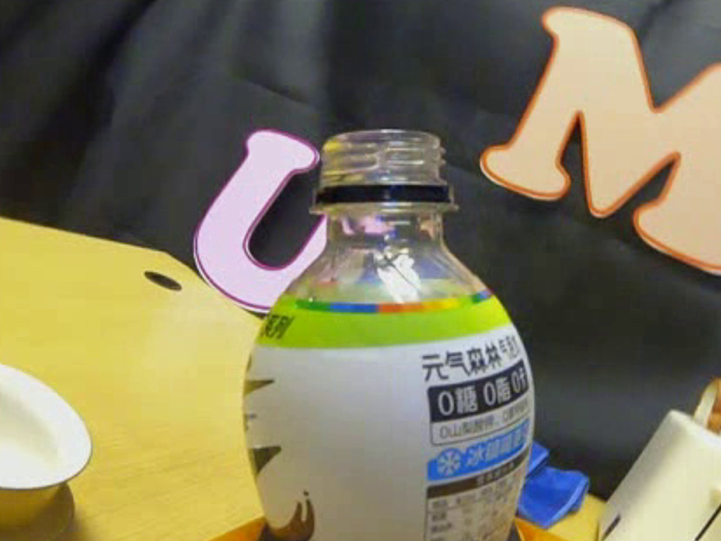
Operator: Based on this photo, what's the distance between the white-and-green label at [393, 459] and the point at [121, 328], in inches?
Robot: about 21.6 inches
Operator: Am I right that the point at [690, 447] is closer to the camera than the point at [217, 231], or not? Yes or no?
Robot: yes
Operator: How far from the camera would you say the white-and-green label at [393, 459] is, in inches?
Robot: about 3.3 inches
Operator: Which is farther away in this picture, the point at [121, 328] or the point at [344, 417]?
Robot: the point at [121, 328]
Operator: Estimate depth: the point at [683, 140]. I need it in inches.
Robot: about 23.1 inches
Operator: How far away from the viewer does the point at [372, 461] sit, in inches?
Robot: about 3.4 inches
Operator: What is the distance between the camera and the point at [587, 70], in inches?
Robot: about 25.9 inches
